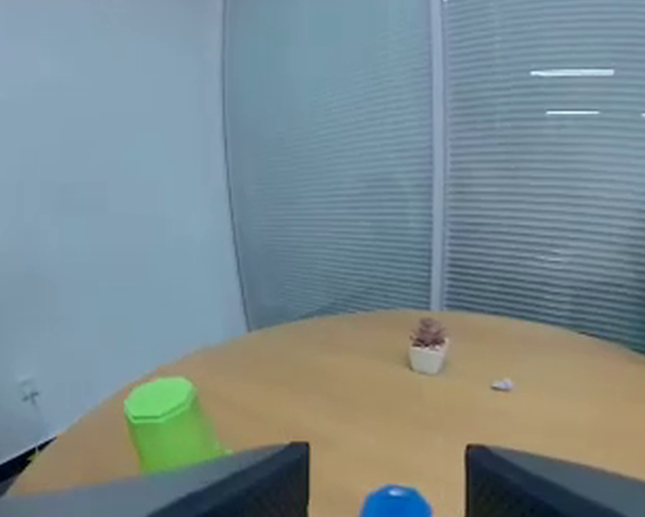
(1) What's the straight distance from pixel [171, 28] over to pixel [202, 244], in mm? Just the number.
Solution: 1115
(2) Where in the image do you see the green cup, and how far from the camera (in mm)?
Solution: [167, 423], 177 millimeters
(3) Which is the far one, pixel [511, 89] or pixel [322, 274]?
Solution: pixel [322, 274]
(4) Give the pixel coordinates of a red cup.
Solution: Not in this picture
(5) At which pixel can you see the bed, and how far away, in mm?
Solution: Not in this picture
